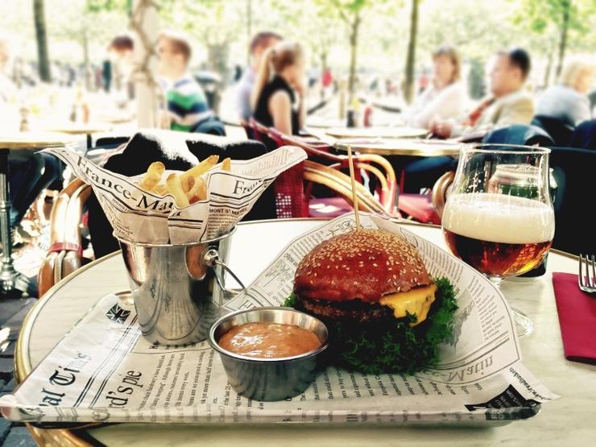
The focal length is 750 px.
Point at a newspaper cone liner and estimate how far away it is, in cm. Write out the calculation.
Position in the image: (163, 211)
Endpoints: (101, 204), (306, 155)
Apparent size = sqrt((306 - 101)^2 + (204 - 155)^2) = 211 px
Actual size: about 16.0 cm
Depth = focal length * actual size / apparent size = 750 * 16.0 / 211 = 56.9 cm
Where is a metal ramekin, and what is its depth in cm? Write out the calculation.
Position in the image: (269, 369)
Endpoints: (209, 344), (319, 361)
Apparent size = sqrt((319 - 209)^2 + (361 - 344)^2) = 111 px
Actual size: about 7.3 cm
Depth = focal length * actual size / apparent size = 750 * 7.3 / 111 = 49.3 cm
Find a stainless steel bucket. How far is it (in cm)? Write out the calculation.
Position in the image: (176, 287)
Endpoints: (165, 344), (184, 244)
Apparent size = sqrt((184 - 165)^2 + (344 - 244)^2) = 102 px
Actual size: about 7.8 cm
Depth = focal length * actual size / apparent size = 750 * 7.8 / 102 = 57.4 cm
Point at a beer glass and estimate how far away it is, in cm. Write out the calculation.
Position in the image: (500, 212)
Endpoints: (495, 144), (519, 334)
Apparent size = sqrt((519 - 495)^2 + (334 - 144)^2) = 192 px
Actual size: about 16.4 cm
Depth = focal length * actual size / apparent size = 750 * 16.4 / 192 = 64.1 cm
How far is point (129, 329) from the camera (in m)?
0.586
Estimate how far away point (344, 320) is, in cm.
55.5
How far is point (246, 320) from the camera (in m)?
0.550
